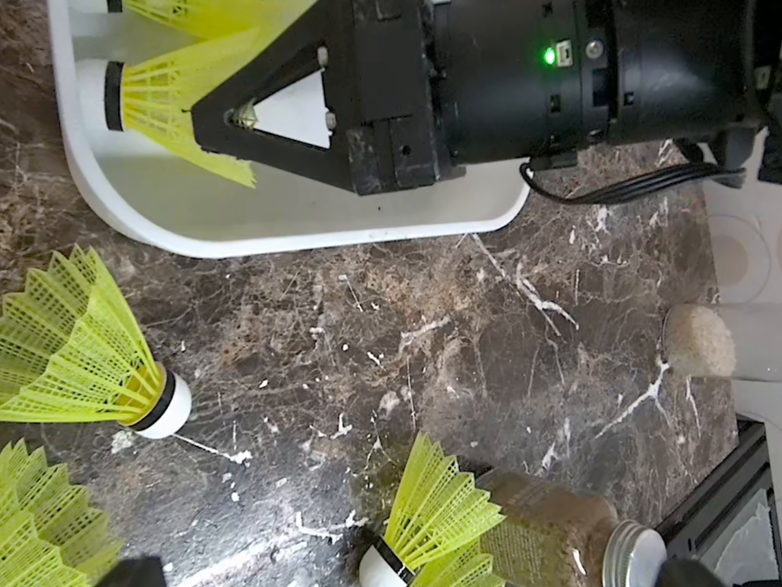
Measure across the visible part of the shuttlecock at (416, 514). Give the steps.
Physical span ≈ 7.3 cm
Endpoints: (359, 563), (464, 473)
Apparent span = √((464 - 359)² + (563 - 473)²) = 138 px
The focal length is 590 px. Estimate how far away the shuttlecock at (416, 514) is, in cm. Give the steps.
Distance = focal length · physical span / apparent span = 590 · 7.3 / 138 = 31.2 cm
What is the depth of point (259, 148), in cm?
22.5
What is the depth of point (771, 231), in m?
0.666
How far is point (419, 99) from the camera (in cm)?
17.5
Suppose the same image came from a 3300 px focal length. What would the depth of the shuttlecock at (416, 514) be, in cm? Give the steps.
Distance = focal length · physical span / apparent span = 3300 · 7.3 / 138 = 174.6 cm
